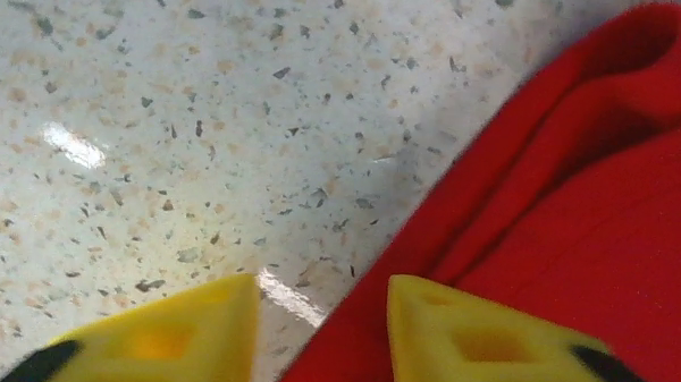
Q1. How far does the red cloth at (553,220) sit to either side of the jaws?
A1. 53 millimetres to the right to line up with the red cloth at (553,220).

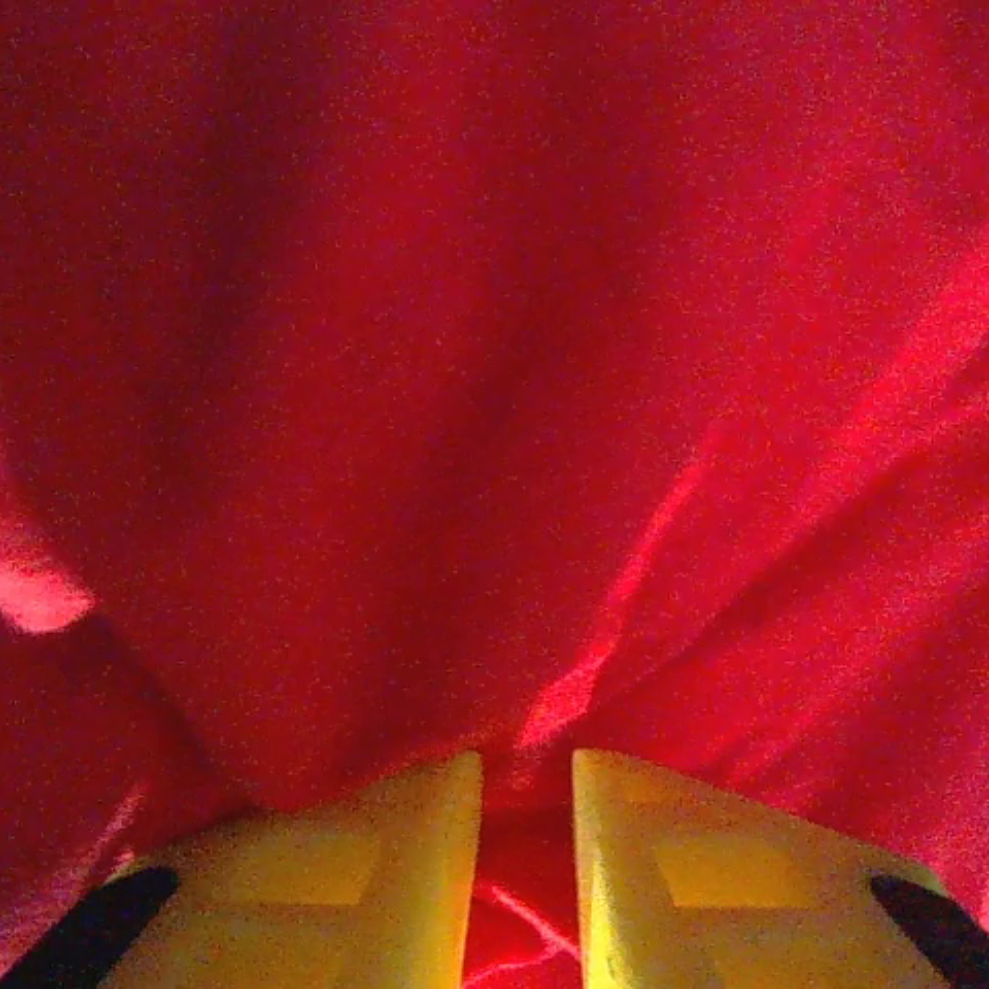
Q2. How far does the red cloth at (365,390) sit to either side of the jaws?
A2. 14 millimetres to the left to line up with the red cloth at (365,390).

